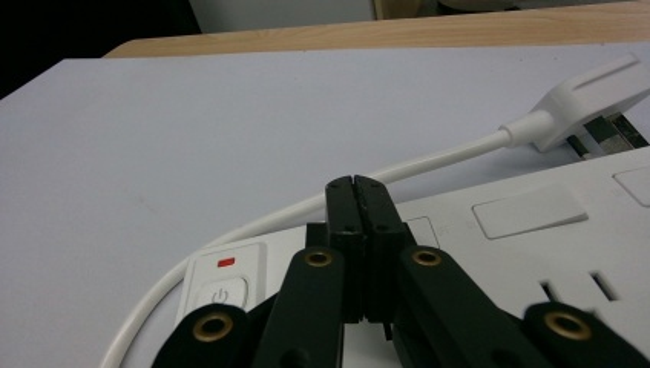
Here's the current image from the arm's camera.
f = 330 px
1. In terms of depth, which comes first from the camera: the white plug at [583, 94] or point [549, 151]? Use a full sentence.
Measured from the camera, the closer of the white plug at [583, 94] and point [549, 151] is the white plug at [583, 94].
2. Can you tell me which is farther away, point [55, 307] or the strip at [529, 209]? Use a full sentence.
Of point [55, 307] and the strip at [529, 209], the one with the larger depth is point [55, 307].
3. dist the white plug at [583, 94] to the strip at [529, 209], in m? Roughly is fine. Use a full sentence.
Measured point to point, the white plug at [583, 94] and the strip at [529, 209] are 0.05m apart.
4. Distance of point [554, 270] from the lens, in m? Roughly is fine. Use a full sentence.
The camera sees point [554, 270] at a depth of 0.09m.
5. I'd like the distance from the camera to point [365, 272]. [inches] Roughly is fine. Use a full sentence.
Measured from the camera, point [365, 272] is 3in away.
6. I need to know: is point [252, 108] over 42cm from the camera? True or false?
false
